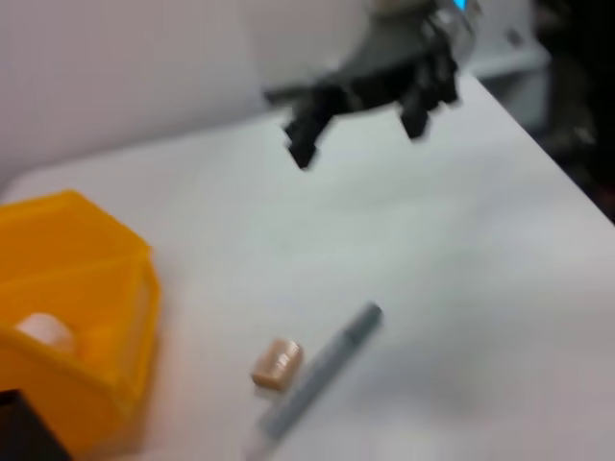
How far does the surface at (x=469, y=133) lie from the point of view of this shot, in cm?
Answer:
About 73.1 cm.
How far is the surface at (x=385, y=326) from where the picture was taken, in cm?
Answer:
Somewhere near 43.8 cm.
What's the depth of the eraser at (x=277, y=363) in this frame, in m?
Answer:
Approximately 0.412 m.
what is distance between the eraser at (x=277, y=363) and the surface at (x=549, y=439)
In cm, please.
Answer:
I'd say 17.7 cm.
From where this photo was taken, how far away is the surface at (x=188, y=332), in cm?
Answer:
Looks like 48.2 cm.
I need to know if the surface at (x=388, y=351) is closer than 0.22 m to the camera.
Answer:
No
